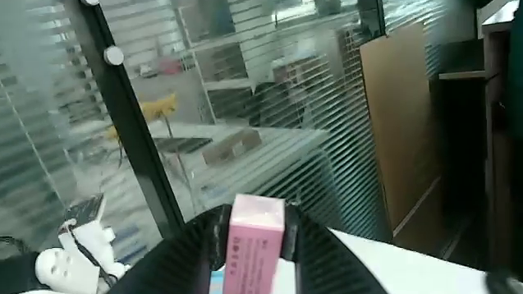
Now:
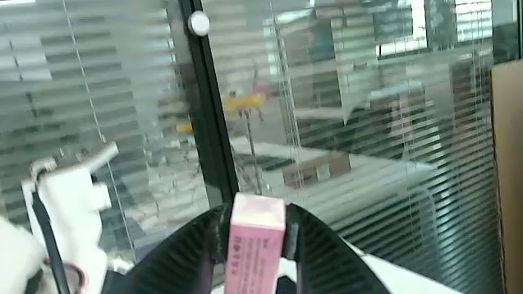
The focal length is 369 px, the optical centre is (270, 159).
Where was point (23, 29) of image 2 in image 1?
out of view
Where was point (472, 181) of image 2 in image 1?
[355, 139]
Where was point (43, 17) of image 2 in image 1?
out of view
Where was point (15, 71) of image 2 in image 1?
out of view
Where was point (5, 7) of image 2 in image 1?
out of view
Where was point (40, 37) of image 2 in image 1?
out of view
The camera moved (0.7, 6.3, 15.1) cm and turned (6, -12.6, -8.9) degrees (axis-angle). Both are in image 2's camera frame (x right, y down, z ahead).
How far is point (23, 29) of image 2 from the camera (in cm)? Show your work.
Same point in image 1: out of view, so can't triangulate
Estimated depth ≈ 48.4 cm
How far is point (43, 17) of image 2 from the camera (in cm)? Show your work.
Same point in image 1: out of view, so can't triangulate
Estimated depth ≈ 49.2 cm
